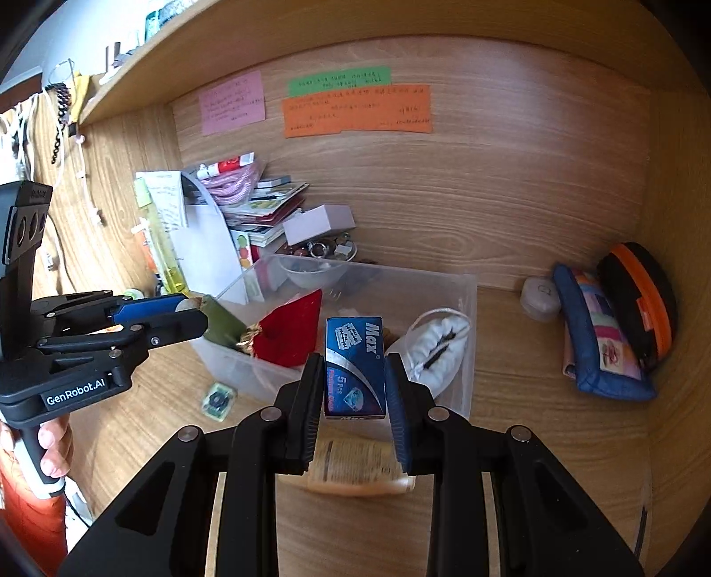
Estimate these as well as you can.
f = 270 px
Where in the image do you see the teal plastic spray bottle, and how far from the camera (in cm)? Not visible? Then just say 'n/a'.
n/a
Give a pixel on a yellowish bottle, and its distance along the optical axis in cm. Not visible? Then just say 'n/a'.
(355, 466), 17.0 centimetres
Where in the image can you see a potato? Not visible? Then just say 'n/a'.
n/a
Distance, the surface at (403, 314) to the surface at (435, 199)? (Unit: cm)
Approx. 15.5 centimetres
